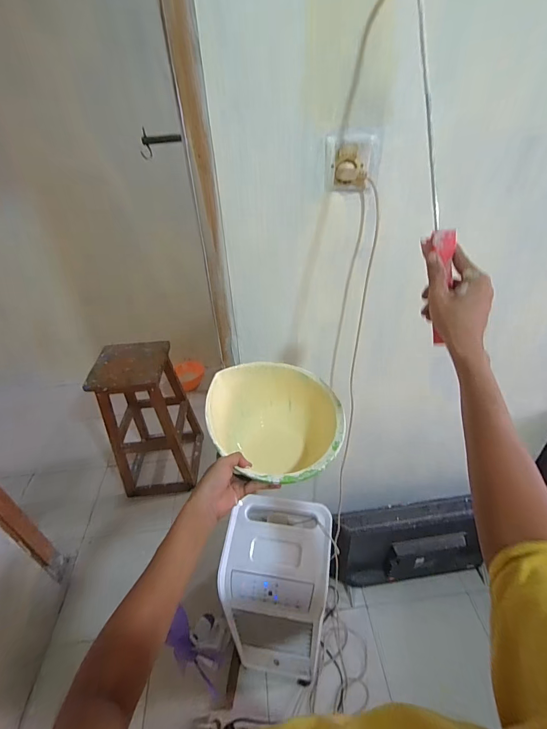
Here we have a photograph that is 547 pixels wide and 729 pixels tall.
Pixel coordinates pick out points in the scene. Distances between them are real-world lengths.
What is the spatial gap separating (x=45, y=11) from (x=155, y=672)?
8.589 ft

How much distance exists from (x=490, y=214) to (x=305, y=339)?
47.0 centimetres

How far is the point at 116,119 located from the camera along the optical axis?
70.46 inches

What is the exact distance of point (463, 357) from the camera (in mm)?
395

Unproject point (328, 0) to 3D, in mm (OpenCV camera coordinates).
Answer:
(78, -513, 490)

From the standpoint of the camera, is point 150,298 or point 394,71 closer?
point 394,71

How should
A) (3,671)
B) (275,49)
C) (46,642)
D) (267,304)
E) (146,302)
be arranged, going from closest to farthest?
(275,49) → (267,304) → (3,671) → (46,642) → (146,302)

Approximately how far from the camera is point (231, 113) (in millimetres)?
556

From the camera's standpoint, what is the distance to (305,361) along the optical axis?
2.849 feet

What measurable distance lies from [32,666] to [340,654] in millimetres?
1025

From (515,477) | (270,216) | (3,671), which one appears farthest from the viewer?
(3,671)

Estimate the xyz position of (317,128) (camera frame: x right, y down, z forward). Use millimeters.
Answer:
(73, -393, 579)

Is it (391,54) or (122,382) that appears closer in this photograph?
(391,54)

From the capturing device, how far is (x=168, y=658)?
1240mm

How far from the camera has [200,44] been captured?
0.501 m

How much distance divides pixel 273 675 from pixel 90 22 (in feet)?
8.813

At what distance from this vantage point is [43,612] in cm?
119.1

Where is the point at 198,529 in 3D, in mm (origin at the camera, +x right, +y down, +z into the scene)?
(-94, 208, 440)

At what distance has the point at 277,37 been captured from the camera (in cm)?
50.1

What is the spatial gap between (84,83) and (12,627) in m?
2.224

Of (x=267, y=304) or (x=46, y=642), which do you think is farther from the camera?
(x=46, y=642)

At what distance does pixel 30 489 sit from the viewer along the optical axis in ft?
5.840

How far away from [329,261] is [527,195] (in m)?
0.441
